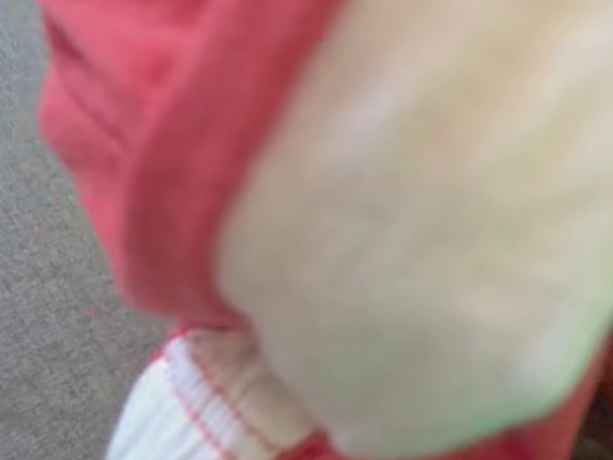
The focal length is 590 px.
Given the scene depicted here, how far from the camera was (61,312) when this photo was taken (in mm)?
158

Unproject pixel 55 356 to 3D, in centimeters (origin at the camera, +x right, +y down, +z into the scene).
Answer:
(-6.0, 3.1, 15.1)

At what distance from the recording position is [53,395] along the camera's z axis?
146mm

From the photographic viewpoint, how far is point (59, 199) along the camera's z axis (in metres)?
0.18

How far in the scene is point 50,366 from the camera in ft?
0.49

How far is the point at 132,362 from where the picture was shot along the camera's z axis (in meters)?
0.15

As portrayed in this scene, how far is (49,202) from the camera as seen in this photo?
0.577ft

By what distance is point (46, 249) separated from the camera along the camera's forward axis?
6.59 inches

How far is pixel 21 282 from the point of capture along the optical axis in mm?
162

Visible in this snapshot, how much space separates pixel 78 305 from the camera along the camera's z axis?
0.523 ft

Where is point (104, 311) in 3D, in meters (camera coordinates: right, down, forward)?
(-0.051, 0.021, 0.159)
